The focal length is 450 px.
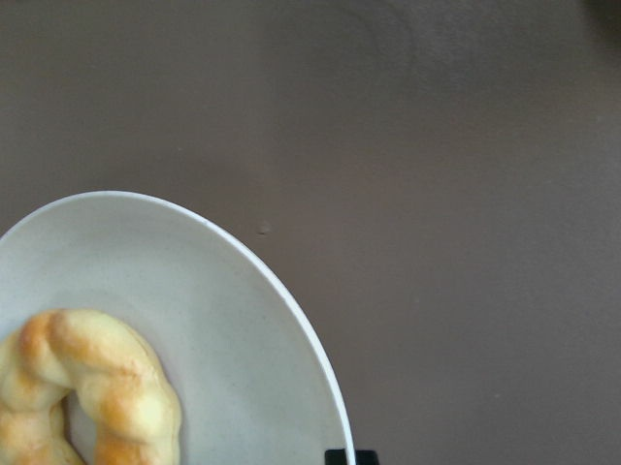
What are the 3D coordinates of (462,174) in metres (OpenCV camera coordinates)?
(0.061, -0.023, 0.181)

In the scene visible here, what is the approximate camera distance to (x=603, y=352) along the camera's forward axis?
0.168 metres

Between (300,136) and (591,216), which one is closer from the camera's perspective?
(591,216)

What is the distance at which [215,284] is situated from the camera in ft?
0.579

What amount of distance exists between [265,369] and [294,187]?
7.8 cm

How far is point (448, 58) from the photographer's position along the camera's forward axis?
0.183 m

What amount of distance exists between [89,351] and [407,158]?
14.8cm

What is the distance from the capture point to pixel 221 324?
0.178 meters

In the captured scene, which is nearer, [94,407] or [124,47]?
[94,407]

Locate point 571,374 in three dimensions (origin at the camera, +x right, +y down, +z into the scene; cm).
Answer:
(9.9, 5.5, 17.0)

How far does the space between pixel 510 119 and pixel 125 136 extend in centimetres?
17.4

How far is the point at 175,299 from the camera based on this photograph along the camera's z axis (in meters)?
0.183

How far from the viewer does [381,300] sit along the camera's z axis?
0.616 ft

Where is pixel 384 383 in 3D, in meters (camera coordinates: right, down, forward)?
(0.030, 0.063, 0.187)

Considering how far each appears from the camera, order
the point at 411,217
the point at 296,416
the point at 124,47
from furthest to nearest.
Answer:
the point at 124,47 → the point at 411,217 → the point at 296,416

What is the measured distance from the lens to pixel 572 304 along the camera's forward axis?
170 millimetres

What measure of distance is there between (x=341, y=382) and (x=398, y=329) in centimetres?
3.3

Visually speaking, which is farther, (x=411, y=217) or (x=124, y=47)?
(x=124, y=47)

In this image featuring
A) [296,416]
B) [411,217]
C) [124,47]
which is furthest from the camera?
[124,47]

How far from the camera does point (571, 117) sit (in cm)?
17.2

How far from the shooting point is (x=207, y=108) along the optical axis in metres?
0.208

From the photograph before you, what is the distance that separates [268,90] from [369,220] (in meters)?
0.074

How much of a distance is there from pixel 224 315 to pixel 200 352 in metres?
0.019
